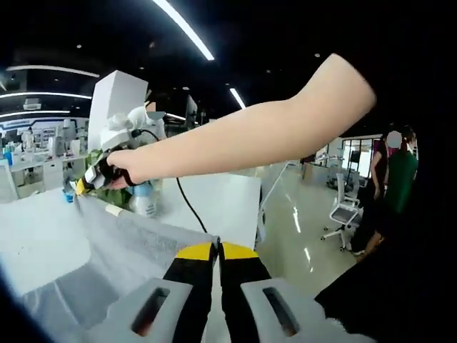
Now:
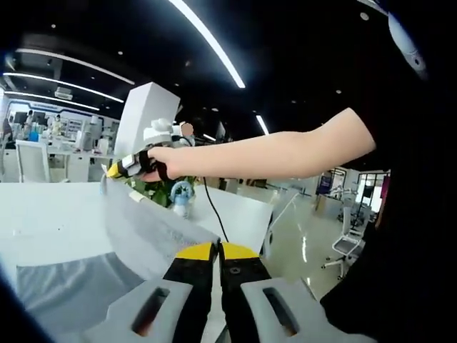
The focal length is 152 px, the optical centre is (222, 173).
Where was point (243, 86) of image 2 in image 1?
[213, 58]
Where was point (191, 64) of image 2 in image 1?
[155, 45]
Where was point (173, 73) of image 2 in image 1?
[138, 57]
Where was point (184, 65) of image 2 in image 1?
[148, 47]
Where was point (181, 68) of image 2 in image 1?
[146, 51]
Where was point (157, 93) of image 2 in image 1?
[123, 81]
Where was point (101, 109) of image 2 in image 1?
[72, 111]
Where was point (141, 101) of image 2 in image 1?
[107, 93]
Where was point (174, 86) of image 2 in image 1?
[140, 70]
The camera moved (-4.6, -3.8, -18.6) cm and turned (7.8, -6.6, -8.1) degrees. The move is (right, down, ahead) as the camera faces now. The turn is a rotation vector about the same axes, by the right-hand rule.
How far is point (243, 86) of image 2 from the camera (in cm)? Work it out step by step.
Same point in image 1: (213, 58)
Lens distortion: too large to triangulate
Estimated depth ≈ 250.0 cm
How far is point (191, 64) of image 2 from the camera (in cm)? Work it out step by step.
Same point in image 1: (155, 45)
Lens distortion: too large to triangulate
Estimated depth ≈ 230.0 cm
